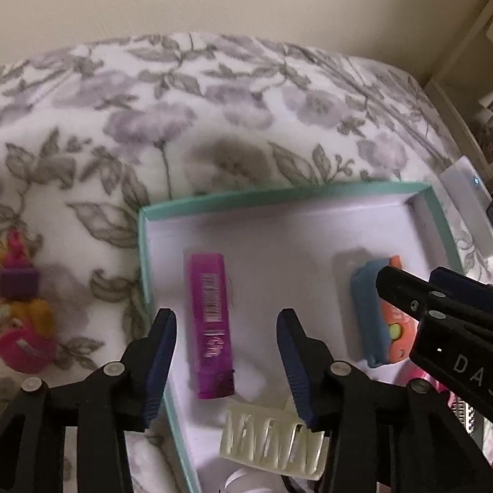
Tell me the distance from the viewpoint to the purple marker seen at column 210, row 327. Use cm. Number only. 14.3
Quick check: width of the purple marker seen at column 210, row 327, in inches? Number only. 0.8
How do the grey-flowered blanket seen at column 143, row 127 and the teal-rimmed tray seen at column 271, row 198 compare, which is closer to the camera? teal-rimmed tray
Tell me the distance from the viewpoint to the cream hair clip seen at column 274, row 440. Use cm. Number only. 9.8
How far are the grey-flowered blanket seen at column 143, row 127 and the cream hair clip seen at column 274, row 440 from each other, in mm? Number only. 214
